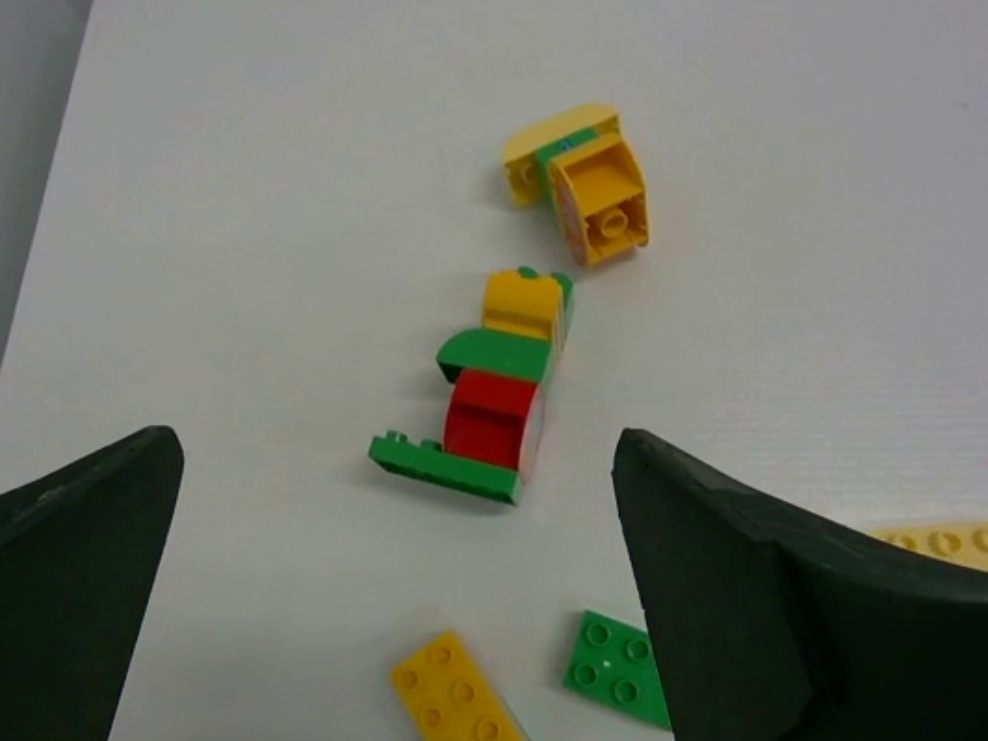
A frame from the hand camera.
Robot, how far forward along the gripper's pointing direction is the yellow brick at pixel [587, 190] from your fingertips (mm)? Around 187 mm.
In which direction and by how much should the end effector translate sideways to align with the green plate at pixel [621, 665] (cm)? 8.4 cm to the right.
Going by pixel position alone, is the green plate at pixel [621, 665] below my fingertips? Yes.
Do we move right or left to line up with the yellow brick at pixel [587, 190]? Right.
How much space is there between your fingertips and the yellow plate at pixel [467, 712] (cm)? Around 17.7 cm.
